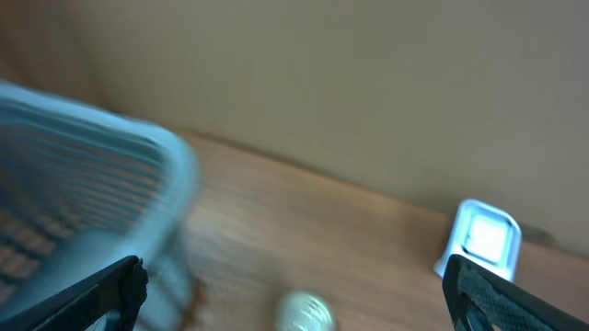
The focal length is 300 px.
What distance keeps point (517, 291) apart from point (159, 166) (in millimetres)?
303

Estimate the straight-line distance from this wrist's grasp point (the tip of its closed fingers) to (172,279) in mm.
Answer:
259

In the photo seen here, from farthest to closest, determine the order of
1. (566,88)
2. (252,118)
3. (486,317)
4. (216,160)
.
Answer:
1. (216,160)
2. (252,118)
3. (566,88)
4. (486,317)

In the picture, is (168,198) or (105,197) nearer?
(168,198)

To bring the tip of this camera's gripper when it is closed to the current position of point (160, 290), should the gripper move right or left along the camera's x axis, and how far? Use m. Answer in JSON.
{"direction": "left", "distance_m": 0.126}

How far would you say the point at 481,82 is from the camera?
0.393 meters

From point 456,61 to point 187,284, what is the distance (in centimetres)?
44.5

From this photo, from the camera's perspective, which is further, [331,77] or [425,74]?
[331,77]

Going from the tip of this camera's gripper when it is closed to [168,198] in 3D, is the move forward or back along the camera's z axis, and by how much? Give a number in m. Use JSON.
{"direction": "forward", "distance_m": 0.152}

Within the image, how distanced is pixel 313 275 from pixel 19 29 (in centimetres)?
63.3

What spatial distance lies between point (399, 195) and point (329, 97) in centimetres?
26.1

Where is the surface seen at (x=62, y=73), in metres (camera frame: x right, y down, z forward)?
(-0.451, -0.180, 0.571)

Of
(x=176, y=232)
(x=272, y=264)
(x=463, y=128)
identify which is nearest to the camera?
(x=176, y=232)

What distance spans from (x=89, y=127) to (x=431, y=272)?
542 mm

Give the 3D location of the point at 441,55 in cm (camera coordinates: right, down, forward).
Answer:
(19.0, -14.4, 38.5)

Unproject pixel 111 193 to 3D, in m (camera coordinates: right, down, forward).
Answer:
(-0.234, 0.035, 0.379)

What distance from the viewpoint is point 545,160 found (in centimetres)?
44.5

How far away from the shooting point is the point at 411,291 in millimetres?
490

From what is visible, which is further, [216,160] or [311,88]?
[216,160]

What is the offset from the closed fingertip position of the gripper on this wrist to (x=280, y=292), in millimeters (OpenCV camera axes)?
(-23, 169, 380)

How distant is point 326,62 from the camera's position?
45.0 centimetres

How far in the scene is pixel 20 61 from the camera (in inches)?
19.76

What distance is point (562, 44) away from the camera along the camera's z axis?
33.0 cm

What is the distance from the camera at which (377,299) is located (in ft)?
1.572

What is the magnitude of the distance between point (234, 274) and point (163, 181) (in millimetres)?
238

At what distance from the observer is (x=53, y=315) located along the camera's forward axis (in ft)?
0.201

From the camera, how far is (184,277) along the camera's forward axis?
347 millimetres
